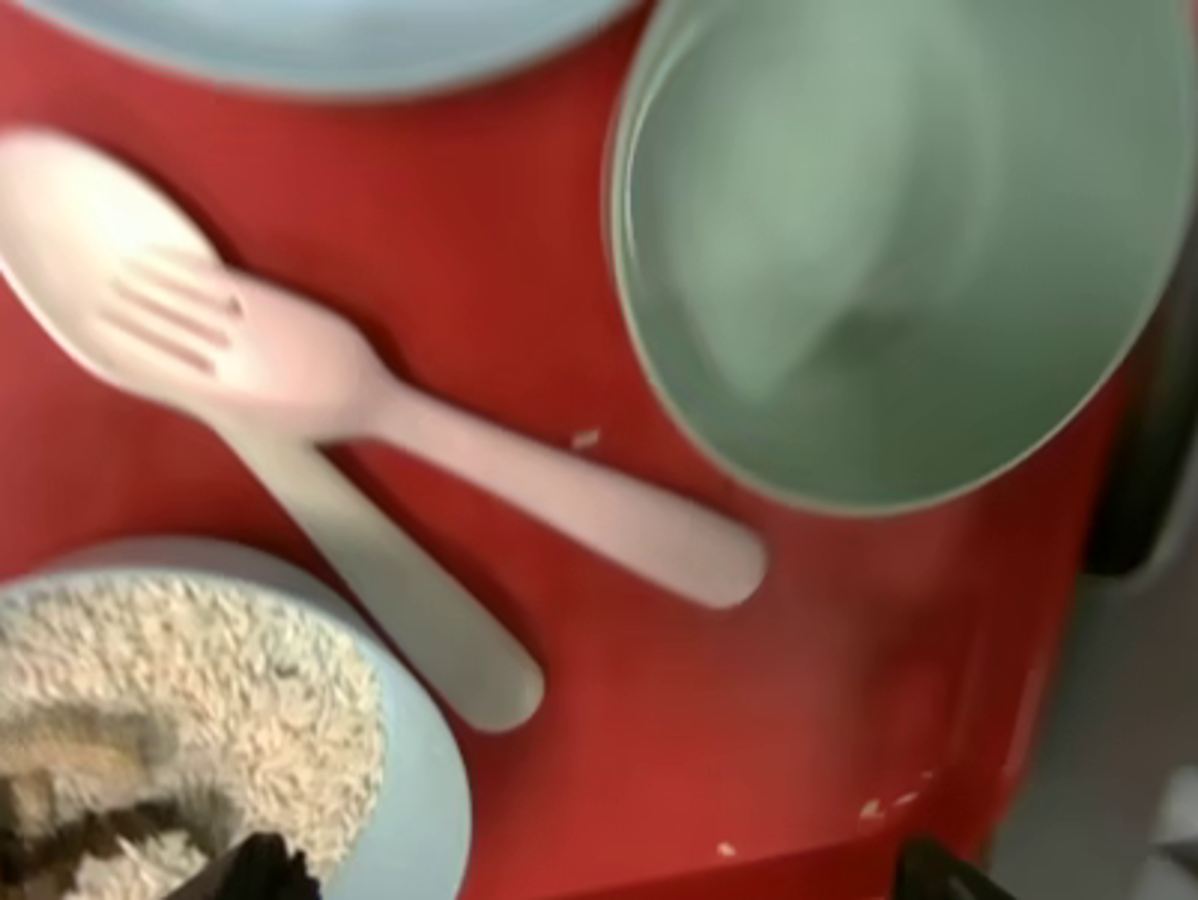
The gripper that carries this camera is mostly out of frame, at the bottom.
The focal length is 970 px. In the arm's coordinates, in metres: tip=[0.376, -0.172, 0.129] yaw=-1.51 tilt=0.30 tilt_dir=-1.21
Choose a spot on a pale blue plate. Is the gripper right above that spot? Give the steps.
Pale blue plate: pixel (303, 46)
Going straight down, the gripper lands at: (427, 484)
Offset right in the picture ≈ -0.019 m
Offset up in the picture ≈ 0.085 m
Picture right, in the arm's axes = (cos(yaw), sin(yaw)) = (cos(-1.51), sin(-1.51)) = (0.061, -0.998)
Picture up, in the arm's axes = (-sin(yaw), cos(yaw)) = (0.998, 0.061)
Move = offset right × picture right + offset up × picture up = -0.019 × (0.061, -0.998) + 0.085 × (0.998, 0.061) = (0.084, 0.024) m
Goal = tip + move = (0.376, -0.172) + (0.084, 0.024) = (0.460, -0.148) m
Distance to move = √(0.084² + 0.024²) = 0.087 m
Lined up (within 0.02 m)? 0.087 ≥ 0.02, so no
